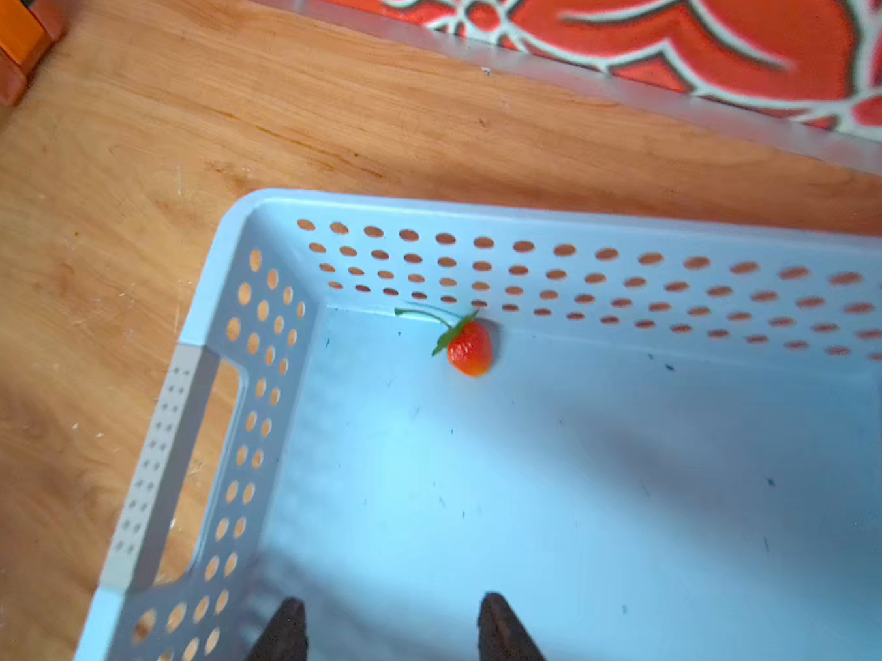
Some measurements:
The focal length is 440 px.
Input: How far are the tips of the gripper jaws from the light-blue perforated plastic basket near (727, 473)?
1. 17.9 cm
2. 25.1 cm
3. 49.4 cm
4. 35.2 cm
Output: 1
Input: How far are the tips of the gripper jaws from the strawberry?
1. 8.5 cm
2. 24.1 cm
3. 14.3 cm
4. 40.5 cm
Output: 3
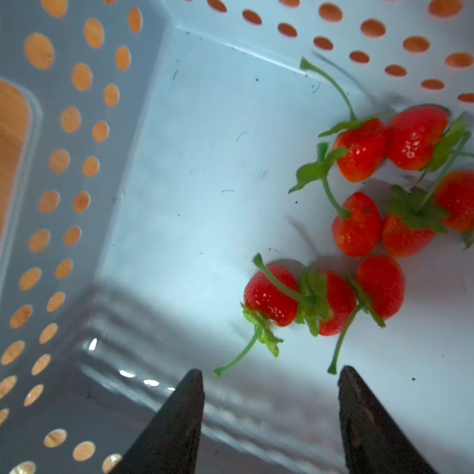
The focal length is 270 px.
Input: How far are the tips of the gripper jaws from the bright red strawberry near (358, 229)?
1. 3.5 cm
2. 1.8 cm
3. 6.6 cm
Output: 3
